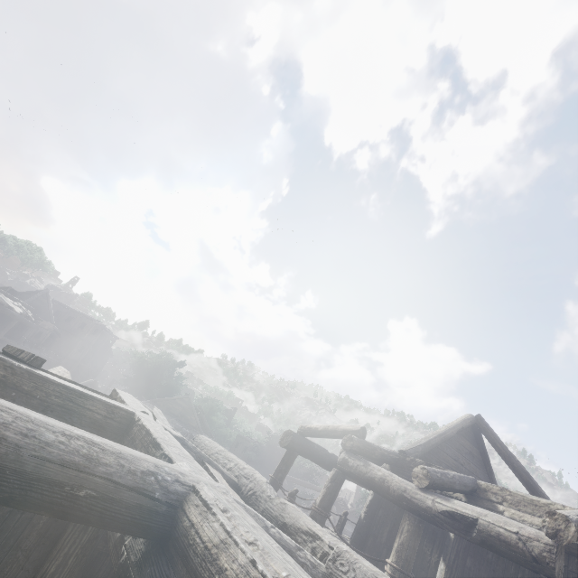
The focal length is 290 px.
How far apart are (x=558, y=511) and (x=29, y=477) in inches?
273

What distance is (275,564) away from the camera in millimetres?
1493

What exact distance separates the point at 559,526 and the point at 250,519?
5.44 meters

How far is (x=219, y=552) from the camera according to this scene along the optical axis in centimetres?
161

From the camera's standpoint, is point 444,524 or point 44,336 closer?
point 444,524

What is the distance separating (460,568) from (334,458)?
454 centimetres

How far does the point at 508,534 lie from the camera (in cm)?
478

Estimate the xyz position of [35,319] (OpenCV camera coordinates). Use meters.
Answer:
(-26.72, 3.19, 30.48)

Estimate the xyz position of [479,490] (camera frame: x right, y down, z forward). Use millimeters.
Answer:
(4756, 5050, 7230)

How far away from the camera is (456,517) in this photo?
17.8 ft

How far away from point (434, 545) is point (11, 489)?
9195 mm

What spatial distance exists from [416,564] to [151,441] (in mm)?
8001

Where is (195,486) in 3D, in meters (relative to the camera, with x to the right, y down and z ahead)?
(-0.70, 1.48, 2.17)

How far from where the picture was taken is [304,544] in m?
3.46

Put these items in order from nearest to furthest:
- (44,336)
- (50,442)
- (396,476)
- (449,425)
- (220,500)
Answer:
(50,442), (220,500), (396,476), (449,425), (44,336)

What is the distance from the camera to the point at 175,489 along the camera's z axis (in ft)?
6.81

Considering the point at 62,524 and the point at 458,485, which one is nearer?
the point at 62,524

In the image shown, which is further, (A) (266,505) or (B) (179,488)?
(A) (266,505)

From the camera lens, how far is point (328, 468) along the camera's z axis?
1038cm

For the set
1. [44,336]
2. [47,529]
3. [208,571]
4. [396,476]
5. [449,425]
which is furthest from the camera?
[44,336]

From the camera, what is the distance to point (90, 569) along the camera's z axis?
17.1 ft

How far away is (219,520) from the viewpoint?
5.97ft

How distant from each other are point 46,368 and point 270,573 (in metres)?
51.6
